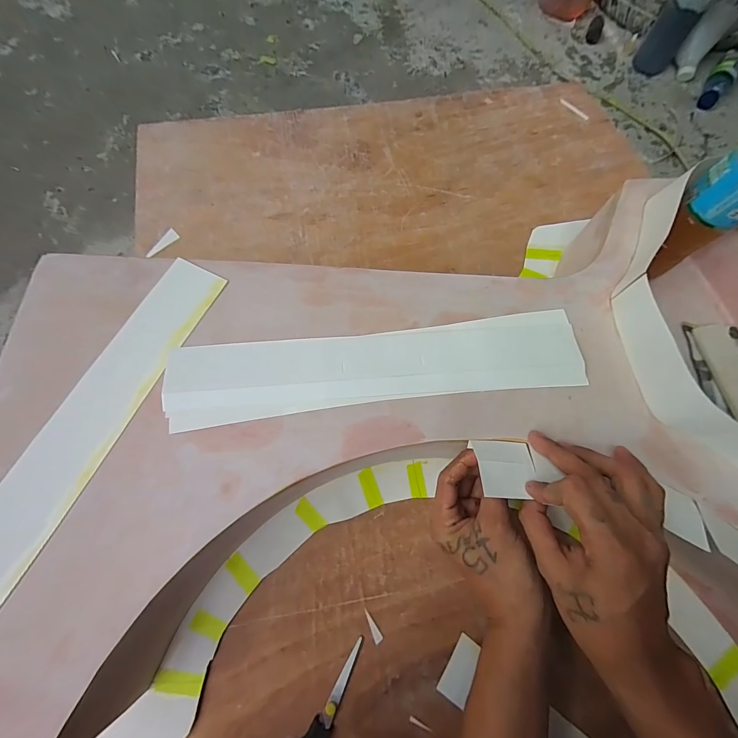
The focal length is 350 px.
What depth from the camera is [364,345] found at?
30.5 cm

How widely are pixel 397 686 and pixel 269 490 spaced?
0.26 meters

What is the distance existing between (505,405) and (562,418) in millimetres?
51

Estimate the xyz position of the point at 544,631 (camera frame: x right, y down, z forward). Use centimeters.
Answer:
(13.1, 19.7, 26.0)

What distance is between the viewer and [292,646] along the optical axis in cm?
35.7

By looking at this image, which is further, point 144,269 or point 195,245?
point 195,245

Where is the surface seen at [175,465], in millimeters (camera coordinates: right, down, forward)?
(-153, 77, 276)

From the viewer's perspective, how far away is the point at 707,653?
1.189ft

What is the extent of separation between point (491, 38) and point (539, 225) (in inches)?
35.80

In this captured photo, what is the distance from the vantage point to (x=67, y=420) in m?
0.30

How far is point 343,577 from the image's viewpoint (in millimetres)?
377

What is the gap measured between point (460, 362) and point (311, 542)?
10.20 inches

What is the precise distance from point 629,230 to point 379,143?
39.3cm

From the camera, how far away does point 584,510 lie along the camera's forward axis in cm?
21.9

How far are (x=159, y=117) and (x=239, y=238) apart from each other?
2.361 ft

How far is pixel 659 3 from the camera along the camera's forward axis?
38.05 inches

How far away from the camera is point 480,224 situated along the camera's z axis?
1.735 ft

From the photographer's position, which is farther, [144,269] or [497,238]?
[497,238]

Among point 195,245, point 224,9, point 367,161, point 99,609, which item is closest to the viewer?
point 99,609

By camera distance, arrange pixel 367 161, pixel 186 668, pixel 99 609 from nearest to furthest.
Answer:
pixel 99 609 < pixel 186 668 < pixel 367 161

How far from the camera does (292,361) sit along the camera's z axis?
300mm

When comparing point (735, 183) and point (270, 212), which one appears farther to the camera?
point (270, 212)

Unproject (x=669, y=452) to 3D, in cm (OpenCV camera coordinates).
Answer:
(25.8, 7.1, 29.7)
